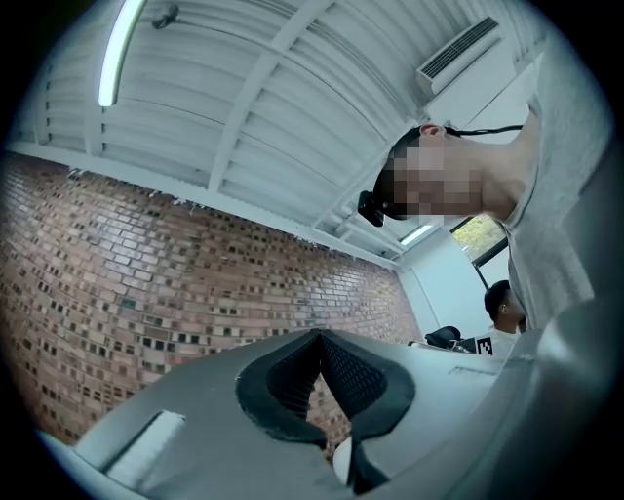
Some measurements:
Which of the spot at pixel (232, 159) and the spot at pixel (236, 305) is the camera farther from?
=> Probably the spot at pixel (232, 159).
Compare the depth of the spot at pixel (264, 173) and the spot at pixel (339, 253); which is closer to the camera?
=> The spot at pixel (264, 173) is nearer.
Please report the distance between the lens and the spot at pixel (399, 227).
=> Estimated at 219 cm.
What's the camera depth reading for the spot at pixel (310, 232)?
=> It's roughly 171 cm from the lens.
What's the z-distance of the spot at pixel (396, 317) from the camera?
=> About 186 cm.
